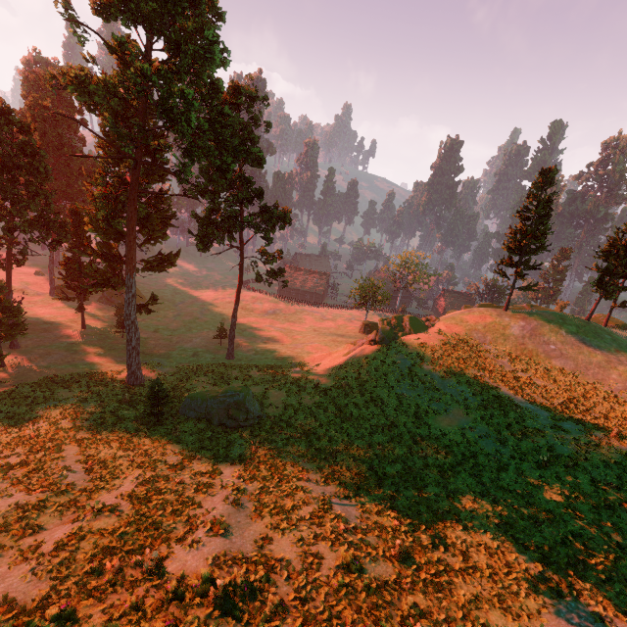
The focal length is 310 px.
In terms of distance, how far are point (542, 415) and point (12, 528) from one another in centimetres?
3007

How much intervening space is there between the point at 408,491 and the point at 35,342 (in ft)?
142

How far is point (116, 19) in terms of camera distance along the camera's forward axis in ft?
69.0

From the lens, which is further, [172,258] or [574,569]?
[172,258]

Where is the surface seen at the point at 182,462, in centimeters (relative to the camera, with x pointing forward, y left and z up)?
(1791, 747, -853)

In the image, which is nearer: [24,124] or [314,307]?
[24,124]

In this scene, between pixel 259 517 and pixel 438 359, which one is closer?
pixel 259 517

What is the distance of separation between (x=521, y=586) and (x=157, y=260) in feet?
137

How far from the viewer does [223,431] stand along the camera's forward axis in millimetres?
23500

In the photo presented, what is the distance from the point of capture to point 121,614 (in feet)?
28.1

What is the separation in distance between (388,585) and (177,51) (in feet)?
109

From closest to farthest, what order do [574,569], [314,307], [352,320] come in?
[574,569], [352,320], [314,307]

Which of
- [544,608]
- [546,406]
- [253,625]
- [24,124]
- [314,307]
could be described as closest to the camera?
[253,625]

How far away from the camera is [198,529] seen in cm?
1234

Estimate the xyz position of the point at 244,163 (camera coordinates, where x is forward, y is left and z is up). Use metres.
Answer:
(33.41, 7.36, 16.02)

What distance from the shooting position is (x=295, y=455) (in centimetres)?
2056

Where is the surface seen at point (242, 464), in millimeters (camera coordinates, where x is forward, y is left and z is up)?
(18406, 4170, -8887)

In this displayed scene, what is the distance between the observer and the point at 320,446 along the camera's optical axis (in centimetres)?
2178

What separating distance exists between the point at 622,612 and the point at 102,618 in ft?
55.0

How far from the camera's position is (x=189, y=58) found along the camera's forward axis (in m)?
21.7

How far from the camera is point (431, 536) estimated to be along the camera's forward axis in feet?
46.7

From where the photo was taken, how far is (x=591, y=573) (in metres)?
12.5

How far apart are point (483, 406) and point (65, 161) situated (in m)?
68.8
